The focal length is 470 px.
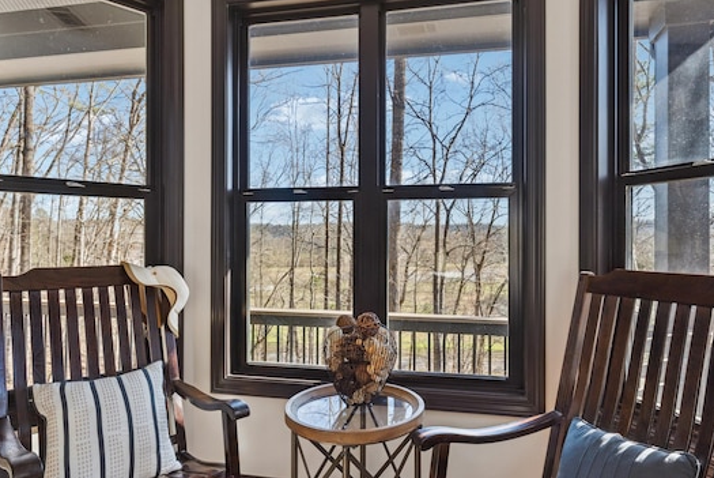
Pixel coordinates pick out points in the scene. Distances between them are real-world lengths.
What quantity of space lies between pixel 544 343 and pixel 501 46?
131 cm

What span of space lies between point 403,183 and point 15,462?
1651 mm

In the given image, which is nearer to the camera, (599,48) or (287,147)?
(599,48)

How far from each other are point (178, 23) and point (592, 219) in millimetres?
2078

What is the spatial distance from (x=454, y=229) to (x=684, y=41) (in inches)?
42.9

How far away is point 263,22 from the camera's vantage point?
93.3 inches

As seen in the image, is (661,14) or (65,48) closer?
(661,14)

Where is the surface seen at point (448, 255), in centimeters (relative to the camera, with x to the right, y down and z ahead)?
(41, 7, 210)

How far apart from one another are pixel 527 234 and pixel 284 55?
1444 mm

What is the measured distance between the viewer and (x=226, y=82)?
7.53ft

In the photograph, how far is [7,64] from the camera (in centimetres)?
200

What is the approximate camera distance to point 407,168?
2159mm

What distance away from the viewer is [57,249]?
6.94ft

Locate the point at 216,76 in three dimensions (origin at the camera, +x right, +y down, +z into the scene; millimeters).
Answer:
(-663, -771, 2294)

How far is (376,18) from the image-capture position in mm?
2186

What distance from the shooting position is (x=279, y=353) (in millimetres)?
2307

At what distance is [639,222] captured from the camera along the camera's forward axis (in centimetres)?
176

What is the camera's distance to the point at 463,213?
2072 millimetres

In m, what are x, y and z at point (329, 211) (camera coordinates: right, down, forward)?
(-0.13, -0.13, 2.24)

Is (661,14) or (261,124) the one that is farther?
(261,124)

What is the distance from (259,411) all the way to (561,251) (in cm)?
155
